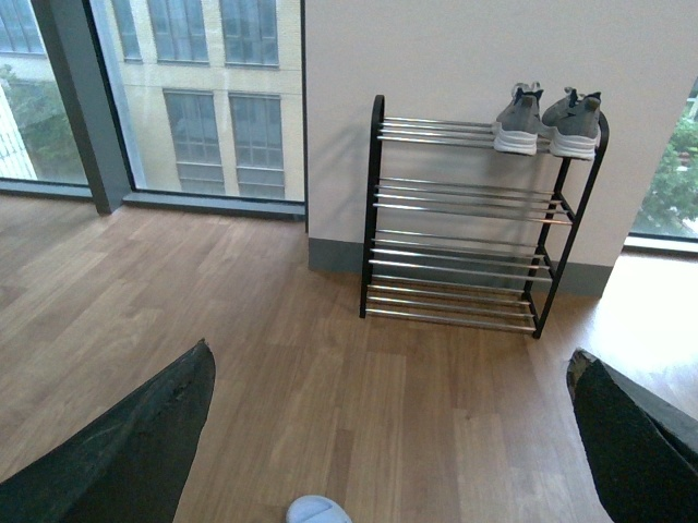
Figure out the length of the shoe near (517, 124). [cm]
Somewhere around 13.0 cm.
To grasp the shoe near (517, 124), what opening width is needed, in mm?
About 73 mm across.
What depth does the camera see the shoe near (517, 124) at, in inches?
It's about 32.8 in away.
